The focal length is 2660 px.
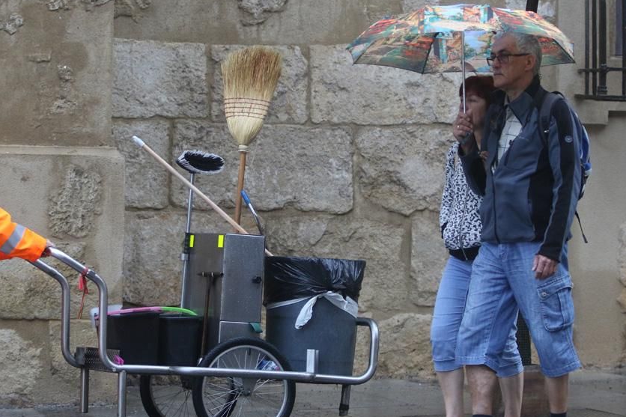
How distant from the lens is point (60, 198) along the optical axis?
14.9 m

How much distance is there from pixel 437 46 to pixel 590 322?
200 inches

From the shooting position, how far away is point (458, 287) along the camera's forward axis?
1270 cm

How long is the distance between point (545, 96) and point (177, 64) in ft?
17.9

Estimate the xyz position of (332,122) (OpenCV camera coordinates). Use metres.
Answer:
(0.13, -0.57, 17.71)

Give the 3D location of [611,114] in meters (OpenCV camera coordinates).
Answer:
(2.07, -0.65, 18.47)

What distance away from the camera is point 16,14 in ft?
48.7

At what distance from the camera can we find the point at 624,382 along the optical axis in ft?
58.2

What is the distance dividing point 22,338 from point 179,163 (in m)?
1.92

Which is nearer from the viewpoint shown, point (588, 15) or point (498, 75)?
point (498, 75)

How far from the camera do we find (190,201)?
45.2 ft

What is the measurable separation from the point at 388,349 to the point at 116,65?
8.75 feet

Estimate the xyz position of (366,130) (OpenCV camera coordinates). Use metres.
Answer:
(0.36, -0.52, 17.81)

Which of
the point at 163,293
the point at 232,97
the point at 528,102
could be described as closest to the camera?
the point at 528,102

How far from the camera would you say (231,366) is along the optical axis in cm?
1286

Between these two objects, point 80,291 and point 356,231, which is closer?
point 80,291

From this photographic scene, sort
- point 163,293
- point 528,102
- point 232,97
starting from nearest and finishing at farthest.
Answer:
point 528,102 < point 232,97 < point 163,293

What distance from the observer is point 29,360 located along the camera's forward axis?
583 inches

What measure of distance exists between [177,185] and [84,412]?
4318 mm

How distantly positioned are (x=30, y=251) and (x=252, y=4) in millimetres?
5837

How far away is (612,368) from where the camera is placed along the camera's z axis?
18543 millimetres

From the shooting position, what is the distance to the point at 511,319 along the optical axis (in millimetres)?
12349

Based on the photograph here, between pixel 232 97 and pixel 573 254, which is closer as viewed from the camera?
pixel 232 97
